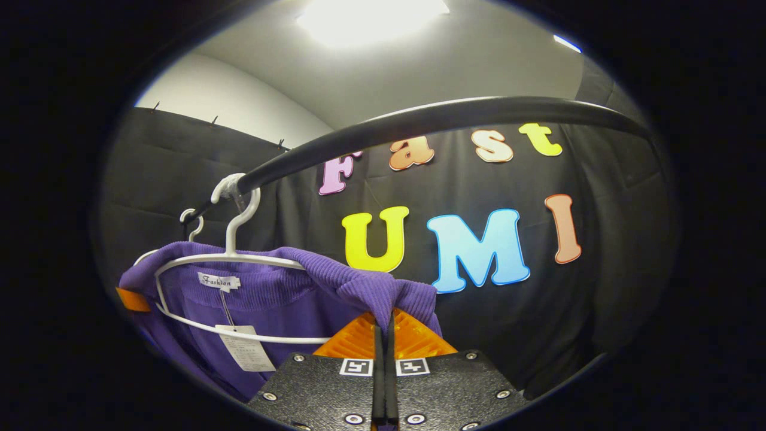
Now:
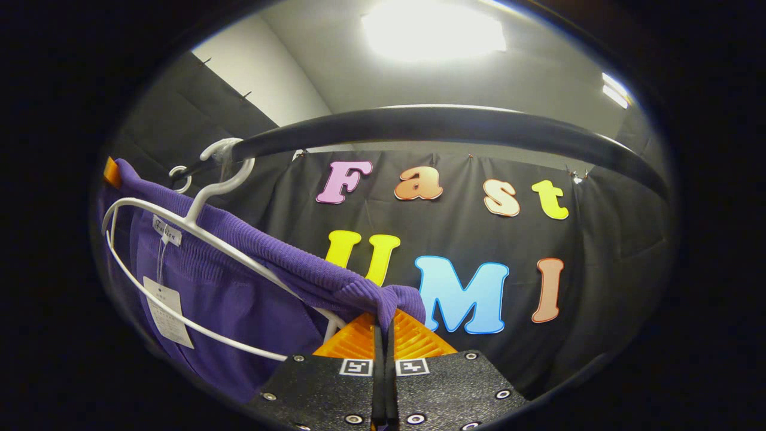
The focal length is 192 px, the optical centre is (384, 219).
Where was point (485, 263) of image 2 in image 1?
[493, 211]
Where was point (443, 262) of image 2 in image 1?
[453, 219]
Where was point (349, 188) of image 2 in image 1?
[346, 173]
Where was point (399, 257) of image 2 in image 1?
[411, 224]
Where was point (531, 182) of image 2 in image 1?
[516, 126]
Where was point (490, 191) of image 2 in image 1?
[479, 141]
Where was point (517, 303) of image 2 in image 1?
[536, 246]
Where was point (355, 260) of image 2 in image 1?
[373, 238]
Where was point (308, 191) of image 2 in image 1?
[309, 188]
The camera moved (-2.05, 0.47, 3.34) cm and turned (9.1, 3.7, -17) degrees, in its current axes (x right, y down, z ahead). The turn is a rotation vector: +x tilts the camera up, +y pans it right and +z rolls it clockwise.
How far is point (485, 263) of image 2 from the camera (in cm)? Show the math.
In image 1: (493, 211)
Lens distortion: too large to triangulate
Estimated depth ≈ 61.3 cm
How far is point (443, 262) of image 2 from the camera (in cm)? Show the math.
In image 1: (453, 219)
Lens distortion: too large to triangulate
Estimated depth ≈ 64.0 cm
